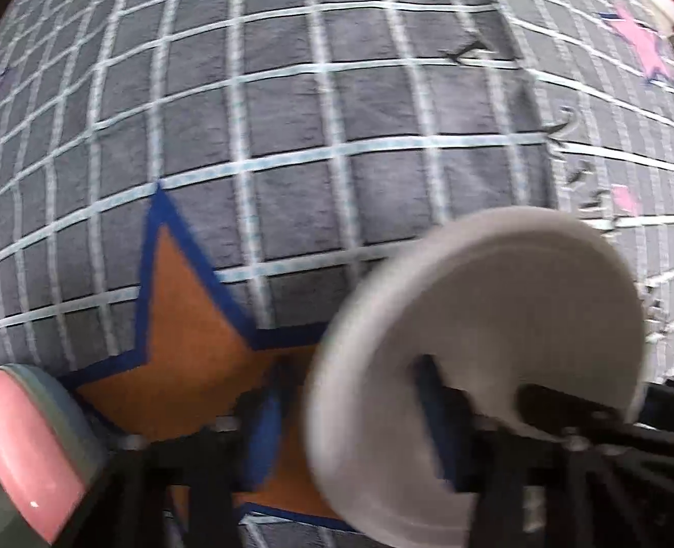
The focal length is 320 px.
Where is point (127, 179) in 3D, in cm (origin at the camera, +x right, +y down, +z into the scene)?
(-10.0, -4.5, 11.9)

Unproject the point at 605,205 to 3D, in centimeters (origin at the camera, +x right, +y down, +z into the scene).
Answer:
(16.5, -4.4, 13.7)

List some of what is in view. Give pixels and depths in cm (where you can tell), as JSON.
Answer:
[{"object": "cloth", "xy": [363, 141], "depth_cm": 12.5}, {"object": "plate", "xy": [491, 304], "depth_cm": 11.5}, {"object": "bowl", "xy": [21, 447]}]

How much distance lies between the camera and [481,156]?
0.423 ft

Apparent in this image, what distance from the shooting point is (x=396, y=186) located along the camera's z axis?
128 millimetres

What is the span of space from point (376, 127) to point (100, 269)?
147 mm

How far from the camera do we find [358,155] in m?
0.126

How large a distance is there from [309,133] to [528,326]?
12.5 centimetres

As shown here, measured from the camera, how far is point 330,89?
0.123 meters

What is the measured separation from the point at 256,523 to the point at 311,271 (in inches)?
5.94

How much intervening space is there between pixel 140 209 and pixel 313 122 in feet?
0.287

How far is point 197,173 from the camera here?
12.2 cm

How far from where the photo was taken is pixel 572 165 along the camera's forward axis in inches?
5.24

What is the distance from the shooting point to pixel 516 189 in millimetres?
131

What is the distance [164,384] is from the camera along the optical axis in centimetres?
12.7
